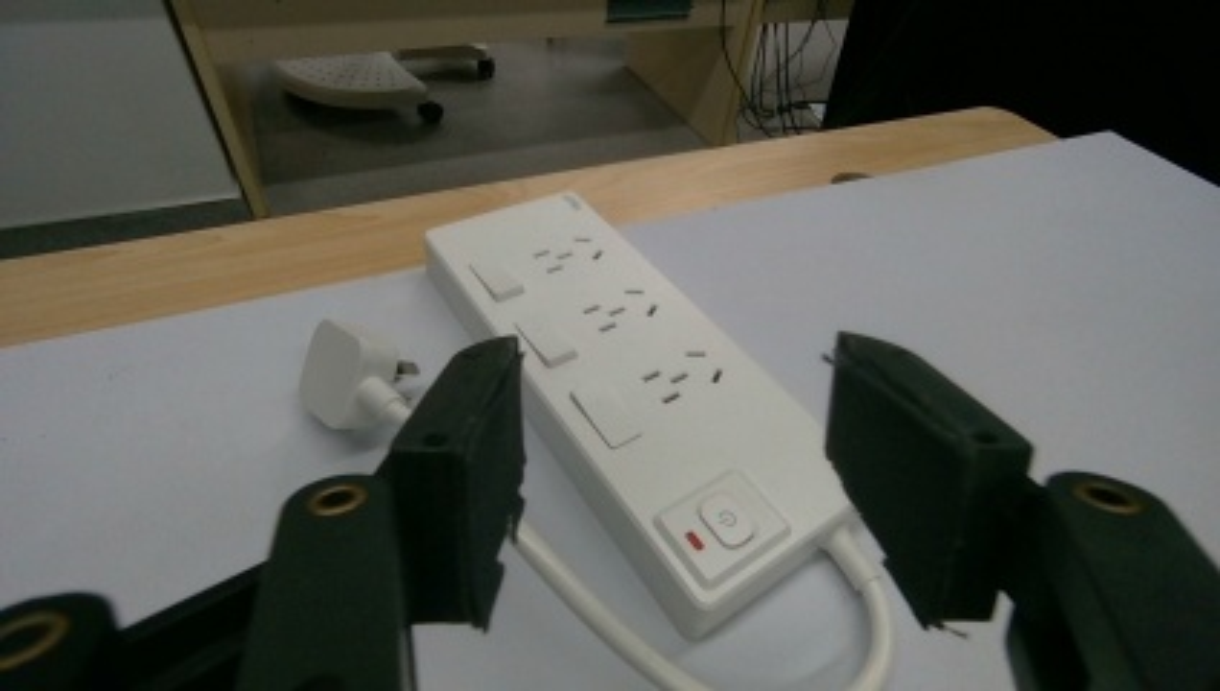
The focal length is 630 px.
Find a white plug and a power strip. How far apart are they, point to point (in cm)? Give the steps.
White plug: pixel (352, 367), depth ≈ 22.5 cm
Power strip: pixel (674, 430), depth ≈ 23.1 cm
Gap across the image ≈ 11.9 cm
Depth gap = 23.1 − 22.5 = 0.6 cm
Total distance = √(gap across the image² + depth gap²) = √(11.9² + 0.6²) = 11.9 cm
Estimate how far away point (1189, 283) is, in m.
0.374
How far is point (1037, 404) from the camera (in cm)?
29.3
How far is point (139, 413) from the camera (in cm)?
24.5
